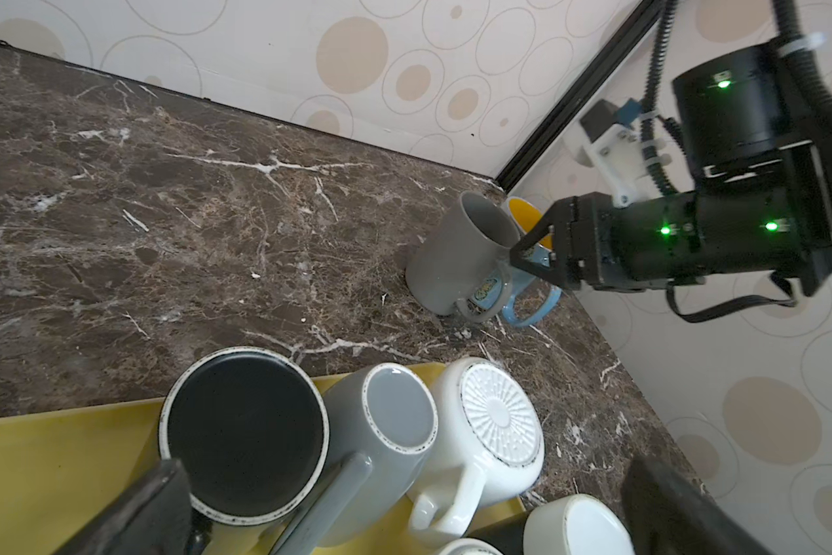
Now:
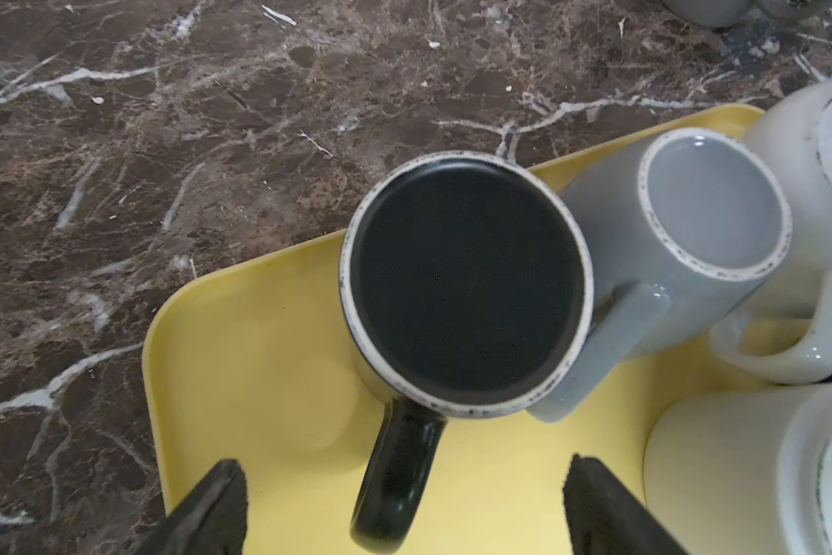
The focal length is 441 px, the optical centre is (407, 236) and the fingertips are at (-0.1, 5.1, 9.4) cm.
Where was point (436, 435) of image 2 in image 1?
[201, 548]
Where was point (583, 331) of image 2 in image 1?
[316, 474]
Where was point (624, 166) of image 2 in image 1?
[357, 379]
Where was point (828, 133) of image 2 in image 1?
[467, 384]
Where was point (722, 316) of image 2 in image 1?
[405, 489]
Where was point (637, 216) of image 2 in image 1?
[359, 409]
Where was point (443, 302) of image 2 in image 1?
[230, 444]
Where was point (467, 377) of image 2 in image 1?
[235, 496]
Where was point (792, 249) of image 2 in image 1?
[437, 442]
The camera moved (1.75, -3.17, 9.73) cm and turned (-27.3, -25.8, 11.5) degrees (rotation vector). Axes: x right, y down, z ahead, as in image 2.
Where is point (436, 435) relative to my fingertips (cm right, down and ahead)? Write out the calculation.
In image 1: (201, 548)
Lens distortion: small
Corrected for the turn = (201, 548) rotated by (27.3, 25.8, -11.5) degrees = (462, 295)
Parallax in y = 295 - 435 = -140 px
Pixels from centre = 295 - 236 = 59 px
Depth = (focal length · move down - pixels from centre · move ahead) / parallax = (441 · (-3.17) - 59 · 9.73) / (-140) = (-1397.97 - 574.07) / (-140) = -1972.04 / (-140) = 14.1 cm
Right of the camera ≈ 0.9 cm
Down from the camera ≈ 5.9 cm
Offset = (right, down, depth) - fingertips = (0.9, 5.9, 14.1) - (-0.1, 5.1, 9.4) = (1.0, 0.8, 4.7) cm
Between the fingers? no
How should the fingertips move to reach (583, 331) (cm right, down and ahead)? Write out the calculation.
In image 1: (316, 474)
Lens distortion: small, but non-square pixels can throw off triangulation
Estimated depth ≈ 13.2 cm
Right of the camera = (x - centre x) · depth / focal length = (583 - 407) · 13.2 / 441 = 5.3 cm
Down from the camera = (y - centre y) · depth / focal length = (331 - 236) · 13.2 / 441 = 2.8 cm
Offset = (right, down, depth) - fingertips = (5.3, 2.8, 13.2) - (-0.1, 5.1, 9.4) = (5.4, -2.3, 3.8) cm
Between the fingers? no
